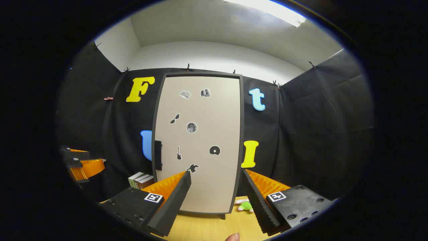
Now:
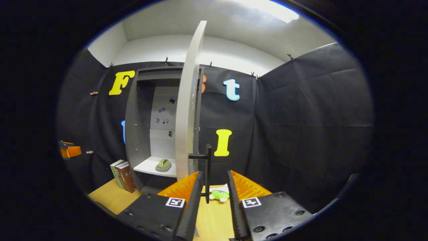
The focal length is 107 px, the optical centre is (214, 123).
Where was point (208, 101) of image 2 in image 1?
hidden
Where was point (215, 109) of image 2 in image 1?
hidden
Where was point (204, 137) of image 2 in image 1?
hidden
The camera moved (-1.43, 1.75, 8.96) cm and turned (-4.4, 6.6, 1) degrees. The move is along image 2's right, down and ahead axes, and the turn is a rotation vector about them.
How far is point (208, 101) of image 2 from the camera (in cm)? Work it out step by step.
In image 1: hidden, so can't triangulate
Depth by eye ~ 105.4 cm
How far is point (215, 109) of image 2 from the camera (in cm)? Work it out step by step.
In image 1: hidden, so can't triangulate
Depth by eye ~ 108.1 cm
